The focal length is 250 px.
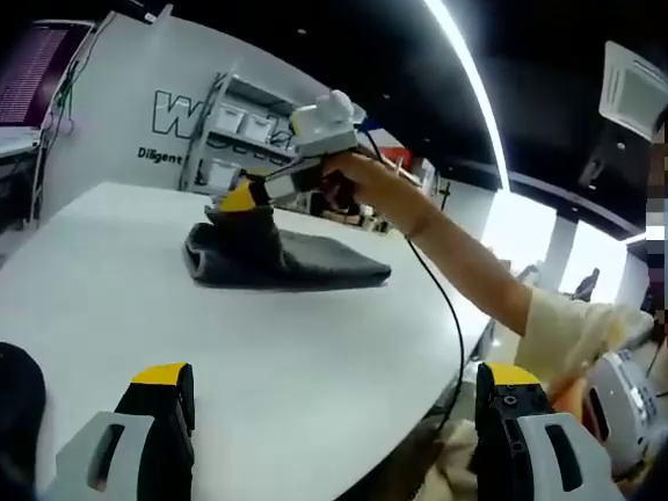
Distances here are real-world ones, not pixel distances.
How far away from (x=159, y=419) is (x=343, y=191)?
0.292 m

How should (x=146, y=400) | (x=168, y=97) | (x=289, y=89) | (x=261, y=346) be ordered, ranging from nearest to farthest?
1. (x=146, y=400)
2. (x=261, y=346)
3. (x=168, y=97)
4. (x=289, y=89)

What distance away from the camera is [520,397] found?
63 millimetres

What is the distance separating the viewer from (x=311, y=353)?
8.07 inches

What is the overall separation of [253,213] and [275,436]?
0.241 m

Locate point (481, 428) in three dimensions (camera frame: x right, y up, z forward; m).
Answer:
(0.062, -0.073, 0.068)

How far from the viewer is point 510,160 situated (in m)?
3.684

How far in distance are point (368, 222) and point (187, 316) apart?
161.9 centimetres

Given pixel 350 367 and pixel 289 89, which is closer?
pixel 350 367

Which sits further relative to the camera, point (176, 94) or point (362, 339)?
point (176, 94)

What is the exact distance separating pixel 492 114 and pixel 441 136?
199.1 centimetres

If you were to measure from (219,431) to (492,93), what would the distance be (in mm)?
3640

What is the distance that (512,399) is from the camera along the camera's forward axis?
2.51 inches

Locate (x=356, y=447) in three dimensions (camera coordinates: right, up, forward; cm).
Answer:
(1.4, -12.0, 11.5)

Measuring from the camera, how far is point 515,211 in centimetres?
439.1

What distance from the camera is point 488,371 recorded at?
9.0 centimetres

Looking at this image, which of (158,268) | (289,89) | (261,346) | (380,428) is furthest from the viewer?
(289,89)

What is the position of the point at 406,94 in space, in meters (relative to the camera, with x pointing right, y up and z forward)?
(1.076, 2.340, 3.032)

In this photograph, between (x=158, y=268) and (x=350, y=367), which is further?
(x=158, y=268)

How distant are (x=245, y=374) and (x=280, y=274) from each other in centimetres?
18.0

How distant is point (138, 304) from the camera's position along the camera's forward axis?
0.549 feet

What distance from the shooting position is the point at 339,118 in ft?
0.823

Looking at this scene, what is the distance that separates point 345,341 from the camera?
243mm
